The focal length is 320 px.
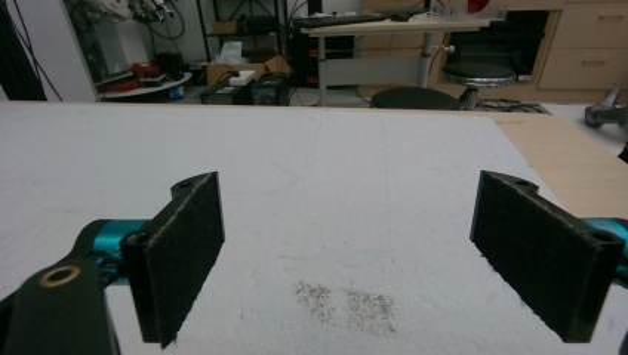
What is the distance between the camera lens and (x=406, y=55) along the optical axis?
2314 mm

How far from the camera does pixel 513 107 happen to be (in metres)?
2.215

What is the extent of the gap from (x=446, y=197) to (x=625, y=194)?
165 millimetres

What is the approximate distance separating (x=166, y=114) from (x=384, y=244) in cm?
35.2

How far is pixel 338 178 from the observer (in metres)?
0.280

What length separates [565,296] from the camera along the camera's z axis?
71 millimetres

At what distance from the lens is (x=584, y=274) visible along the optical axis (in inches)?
2.60

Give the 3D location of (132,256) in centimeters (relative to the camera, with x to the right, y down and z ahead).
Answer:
(-3.6, 1.6, 6.3)

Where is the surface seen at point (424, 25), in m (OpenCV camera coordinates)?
(0.462, -0.633, 1.325)

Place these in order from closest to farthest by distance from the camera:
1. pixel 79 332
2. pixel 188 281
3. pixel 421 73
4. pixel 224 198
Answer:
pixel 79 332
pixel 188 281
pixel 224 198
pixel 421 73

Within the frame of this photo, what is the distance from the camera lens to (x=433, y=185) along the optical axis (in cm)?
26.6

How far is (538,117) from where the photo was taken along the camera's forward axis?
0.431 metres

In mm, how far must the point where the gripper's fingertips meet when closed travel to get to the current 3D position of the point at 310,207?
131

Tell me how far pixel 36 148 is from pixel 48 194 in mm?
123

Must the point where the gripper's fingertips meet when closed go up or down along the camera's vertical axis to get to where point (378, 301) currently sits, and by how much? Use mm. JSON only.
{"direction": "down", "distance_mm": 57}

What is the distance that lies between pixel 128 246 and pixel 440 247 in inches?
7.30

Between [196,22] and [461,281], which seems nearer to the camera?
[461,281]

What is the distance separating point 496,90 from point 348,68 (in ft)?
4.089

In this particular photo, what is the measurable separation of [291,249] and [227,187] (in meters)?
0.096

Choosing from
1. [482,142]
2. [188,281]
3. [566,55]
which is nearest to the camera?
[188,281]

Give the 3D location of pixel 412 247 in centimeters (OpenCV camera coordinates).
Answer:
(6.3, 4.4, 20.4)

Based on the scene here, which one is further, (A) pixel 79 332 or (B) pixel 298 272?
(B) pixel 298 272

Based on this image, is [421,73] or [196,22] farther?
[196,22]

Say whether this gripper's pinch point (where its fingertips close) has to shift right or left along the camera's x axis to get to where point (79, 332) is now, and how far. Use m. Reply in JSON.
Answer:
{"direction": "left", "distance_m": 0.041}

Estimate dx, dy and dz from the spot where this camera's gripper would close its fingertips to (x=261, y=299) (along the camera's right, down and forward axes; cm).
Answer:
(-3.7, 5.7, 6.0)

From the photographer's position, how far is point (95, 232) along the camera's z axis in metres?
0.073

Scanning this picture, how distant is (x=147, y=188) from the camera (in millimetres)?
271
